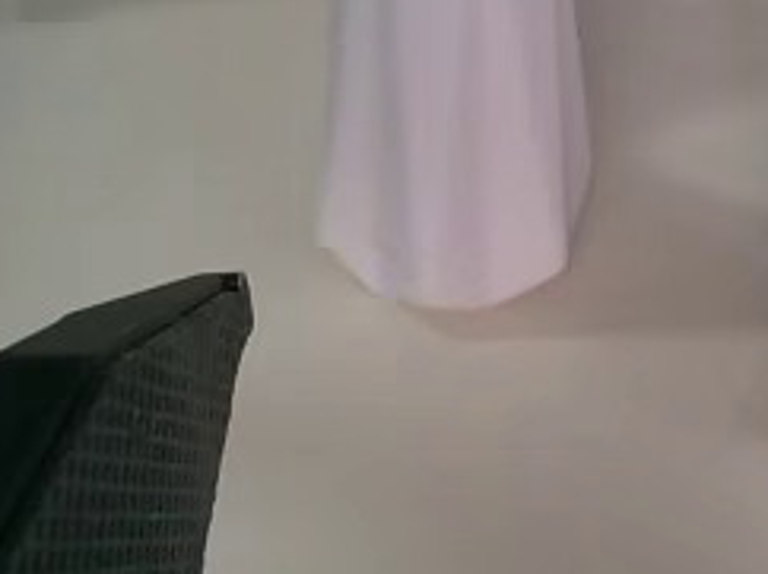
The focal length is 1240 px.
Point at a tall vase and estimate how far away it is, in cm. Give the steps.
Pixel: (461, 156)
Endpoints: (335, 20), (576, 34)
Size in pixels = sqrt((576 - 335)**2 + (34 - 20)**2) = 241 px
True size ~ 6.1 cm
Distance from the camera = focal length * true size / size in pixels = 1240 * 6.1 / 241 = 31.4 cm
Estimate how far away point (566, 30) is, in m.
0.318
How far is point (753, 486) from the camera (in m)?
0.319
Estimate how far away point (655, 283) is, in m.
0.367
